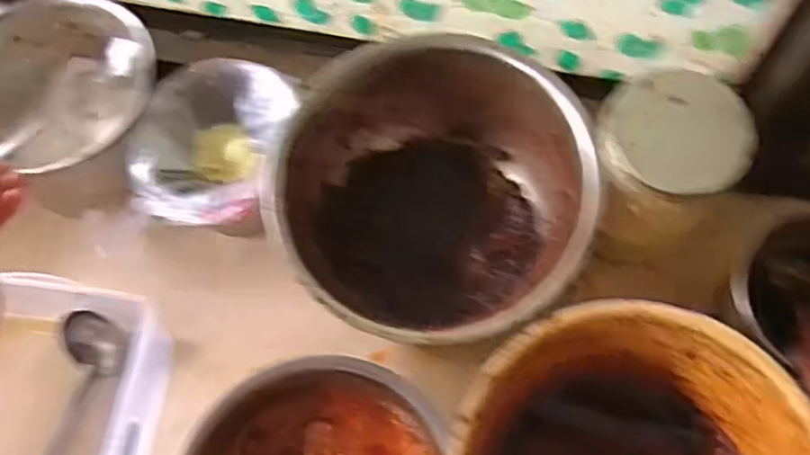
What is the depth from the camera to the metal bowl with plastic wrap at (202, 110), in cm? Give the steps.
Edges: (242, 59), (170, 223)
Actual size across the view ≈ 15.4 cm
Size in pixels = √((242 - 170)² + (223 - 59)²) = 179 px
Focal length ≈ 720 px
Depth = focal length × actual size / size in pixels = 720 × 15.4 / 179 = 61.9 cm
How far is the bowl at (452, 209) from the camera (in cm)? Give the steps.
Edges: (260, 196), (602, 196)
Actual size across the view ≈ 28.6 cm
Size in pixels = 602 - 260 = 342 px
Depth = focal length × actual size / size in pixels = 720 × 28.6 / 342 = 60.2 cm
